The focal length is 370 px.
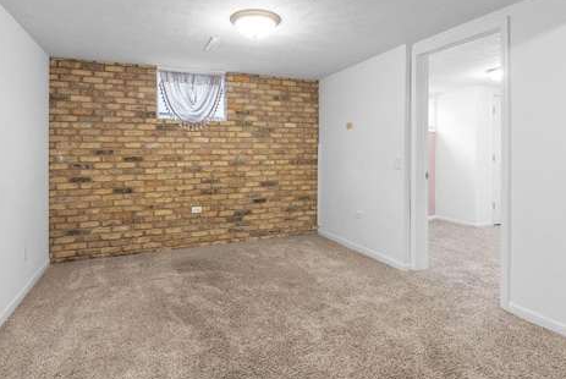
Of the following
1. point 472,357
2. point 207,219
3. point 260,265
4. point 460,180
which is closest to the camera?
point 472,357

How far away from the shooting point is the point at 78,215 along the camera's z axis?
4291mm

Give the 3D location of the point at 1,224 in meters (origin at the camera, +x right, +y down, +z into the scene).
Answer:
(-2.12, 0.26, 2.69)

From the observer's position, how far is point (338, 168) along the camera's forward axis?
17.1 ft

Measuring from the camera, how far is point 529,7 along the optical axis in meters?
2.73

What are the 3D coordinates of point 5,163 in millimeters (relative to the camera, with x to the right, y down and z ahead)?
(-2162, -207, 2765)

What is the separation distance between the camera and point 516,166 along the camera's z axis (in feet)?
9.52

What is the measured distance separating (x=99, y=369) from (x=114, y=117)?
3151 mm

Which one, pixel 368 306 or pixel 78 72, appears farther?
pixel 78 72

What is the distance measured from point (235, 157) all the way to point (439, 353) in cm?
351

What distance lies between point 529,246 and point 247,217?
3350 millimetres

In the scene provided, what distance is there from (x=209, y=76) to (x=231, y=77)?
1.02 feet

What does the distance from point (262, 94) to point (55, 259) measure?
11.0 ft

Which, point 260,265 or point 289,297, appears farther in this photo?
point 260,265

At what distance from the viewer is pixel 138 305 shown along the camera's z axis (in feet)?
9.91

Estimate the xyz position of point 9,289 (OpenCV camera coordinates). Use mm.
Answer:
(-2147, 777, 2817)

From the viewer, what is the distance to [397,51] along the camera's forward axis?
156 inches

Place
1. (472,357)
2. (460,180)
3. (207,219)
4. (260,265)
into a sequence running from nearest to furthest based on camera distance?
(472,357) < (260,265) < (207,219) < (460,180)

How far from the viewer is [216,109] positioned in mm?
4910

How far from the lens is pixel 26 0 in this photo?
2589mm

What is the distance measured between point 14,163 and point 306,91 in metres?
3.83

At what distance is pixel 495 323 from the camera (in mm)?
2777

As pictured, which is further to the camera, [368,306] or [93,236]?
[93,236]
